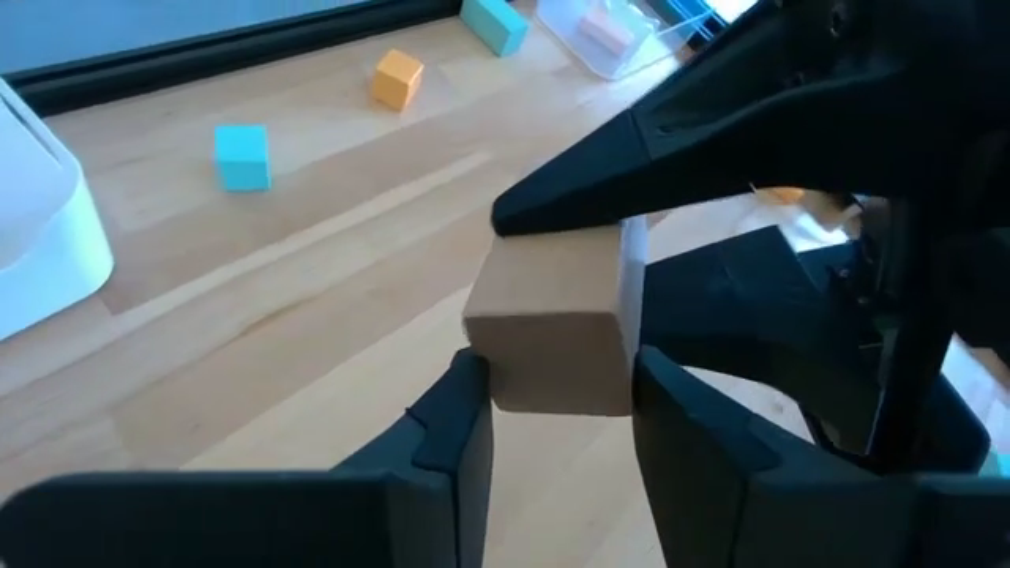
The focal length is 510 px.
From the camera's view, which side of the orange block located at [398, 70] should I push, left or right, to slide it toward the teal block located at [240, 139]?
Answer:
right
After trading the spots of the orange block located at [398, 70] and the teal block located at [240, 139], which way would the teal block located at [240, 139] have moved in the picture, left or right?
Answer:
right
